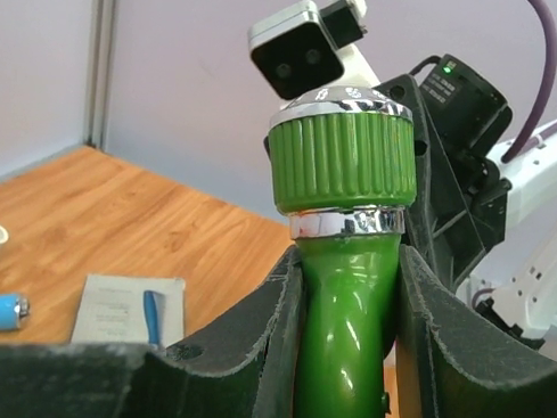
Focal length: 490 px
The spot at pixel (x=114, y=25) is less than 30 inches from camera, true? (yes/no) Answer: No
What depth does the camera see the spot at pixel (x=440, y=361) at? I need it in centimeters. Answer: 7.1 centimeters
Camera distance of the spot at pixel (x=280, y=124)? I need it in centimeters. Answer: 12.2 centimeters
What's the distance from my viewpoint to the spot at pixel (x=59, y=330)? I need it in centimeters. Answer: 59.6 centimeters
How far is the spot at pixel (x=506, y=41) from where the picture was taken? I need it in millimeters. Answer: 700 millimeters
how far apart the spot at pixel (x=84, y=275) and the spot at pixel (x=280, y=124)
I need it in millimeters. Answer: 620 millimeters
